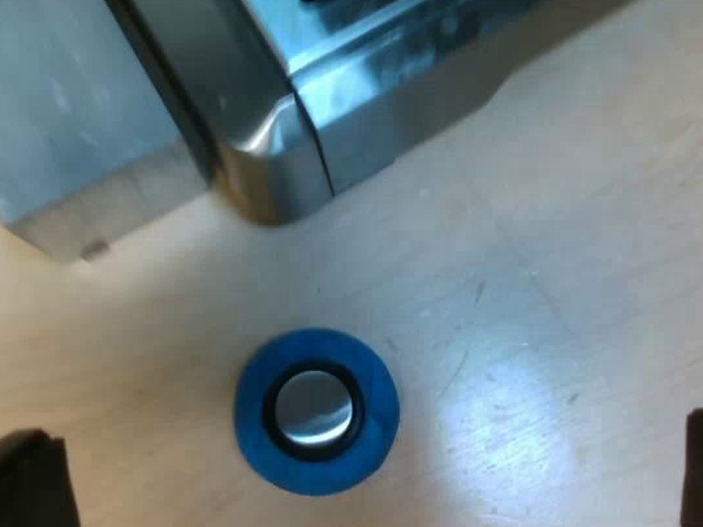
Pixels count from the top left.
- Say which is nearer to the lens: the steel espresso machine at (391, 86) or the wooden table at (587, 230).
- It's the steel espresso machine.
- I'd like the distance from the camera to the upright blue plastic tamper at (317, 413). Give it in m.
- It's roughly 0.246 meters from the lens.
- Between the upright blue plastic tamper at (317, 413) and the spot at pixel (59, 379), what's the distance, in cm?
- Looks like 8.1 centimeters.
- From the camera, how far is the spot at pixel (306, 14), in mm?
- Roughly 211 millimeters from the viewpoint.
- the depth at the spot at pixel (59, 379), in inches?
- Around 9.8 inches.
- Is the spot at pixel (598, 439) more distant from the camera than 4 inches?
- Yes.
